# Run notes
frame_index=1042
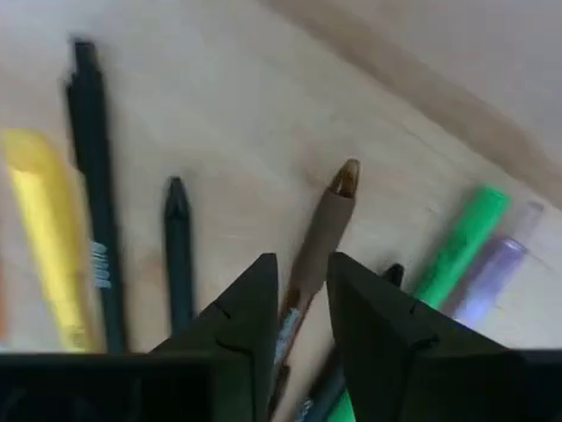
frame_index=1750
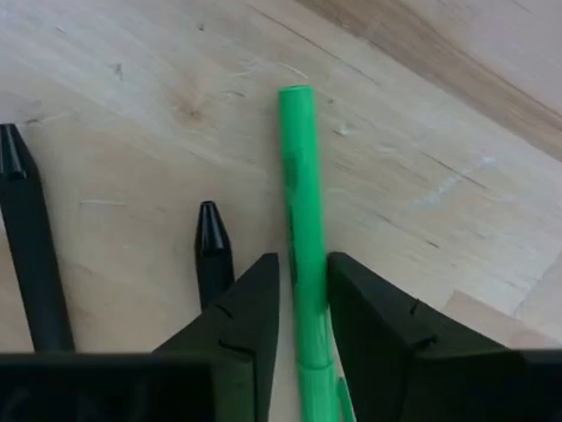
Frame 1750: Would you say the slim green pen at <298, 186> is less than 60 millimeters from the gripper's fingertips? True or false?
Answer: true
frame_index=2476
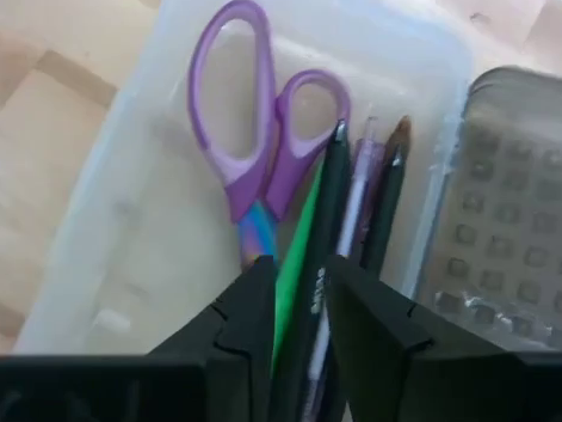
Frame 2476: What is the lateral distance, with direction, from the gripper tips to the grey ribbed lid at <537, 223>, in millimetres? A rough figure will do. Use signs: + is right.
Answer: +121
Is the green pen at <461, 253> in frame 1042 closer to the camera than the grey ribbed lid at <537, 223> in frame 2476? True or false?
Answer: true
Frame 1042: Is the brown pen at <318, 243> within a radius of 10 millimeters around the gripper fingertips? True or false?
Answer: false
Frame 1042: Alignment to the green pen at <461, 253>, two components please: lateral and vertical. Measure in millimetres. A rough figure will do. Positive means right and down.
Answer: [+48, -1]
